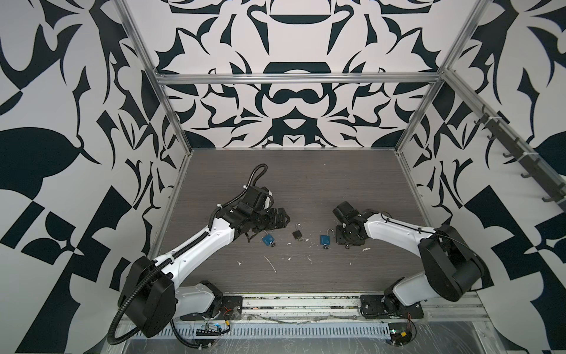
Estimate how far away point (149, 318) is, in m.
0.402
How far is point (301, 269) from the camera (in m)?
0.843
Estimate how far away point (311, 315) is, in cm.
75.3
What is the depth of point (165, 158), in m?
1.072
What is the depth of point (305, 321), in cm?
73.1
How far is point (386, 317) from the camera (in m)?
0.734
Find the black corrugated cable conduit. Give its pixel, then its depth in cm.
(257, 166), 66.0 cm
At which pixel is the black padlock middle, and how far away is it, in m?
(297, 234), 0.926 m
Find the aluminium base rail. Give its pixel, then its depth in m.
(470, 308), 0.771 m
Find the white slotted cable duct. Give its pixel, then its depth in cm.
(352, 331), 72.1 cm
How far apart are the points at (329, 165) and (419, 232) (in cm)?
71.8
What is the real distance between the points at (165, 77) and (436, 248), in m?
1.101
